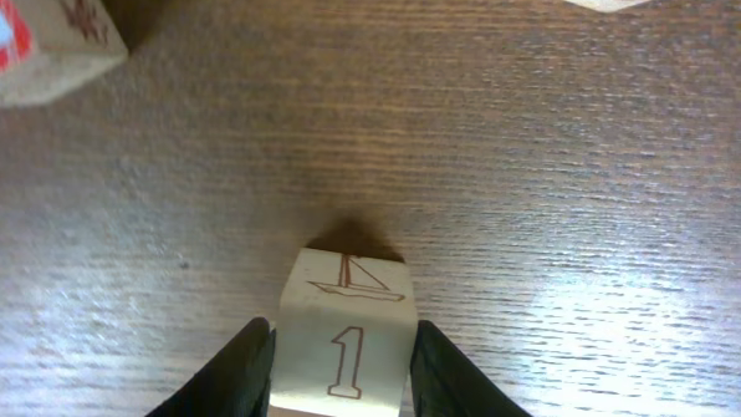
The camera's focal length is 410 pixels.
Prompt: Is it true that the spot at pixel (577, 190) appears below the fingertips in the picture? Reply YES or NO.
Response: NO

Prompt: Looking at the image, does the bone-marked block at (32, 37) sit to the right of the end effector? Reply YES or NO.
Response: NO

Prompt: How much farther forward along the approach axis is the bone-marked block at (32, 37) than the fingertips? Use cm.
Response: about 0.9 centimeters

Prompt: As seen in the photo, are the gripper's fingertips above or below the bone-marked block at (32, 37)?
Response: below

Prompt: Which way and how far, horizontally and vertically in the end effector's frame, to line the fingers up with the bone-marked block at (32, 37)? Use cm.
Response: 5.8 centimeters left, 6.6 centimeters up

